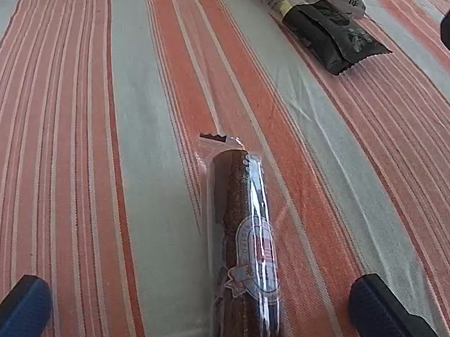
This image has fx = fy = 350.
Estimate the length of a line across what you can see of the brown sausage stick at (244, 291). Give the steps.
Actual size ~ 1.9 cm
Opposite edges: (214, 291), (278, 291)
Size in the image = 278 - 214 = 64 px
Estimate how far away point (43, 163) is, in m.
0.146
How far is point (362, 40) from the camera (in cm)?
18.0
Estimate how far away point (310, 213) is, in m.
0.131
